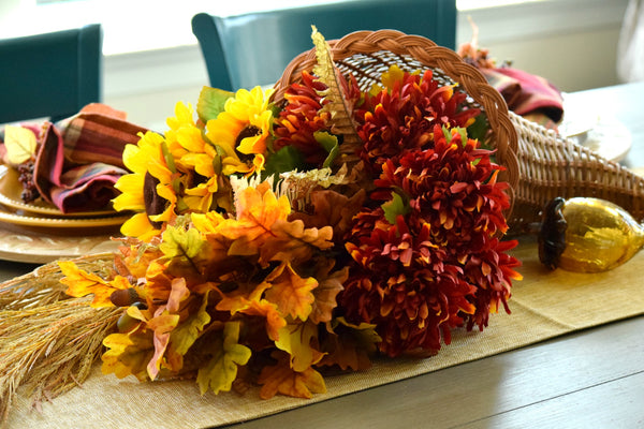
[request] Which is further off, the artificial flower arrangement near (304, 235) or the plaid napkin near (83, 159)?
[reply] The plaid napkin
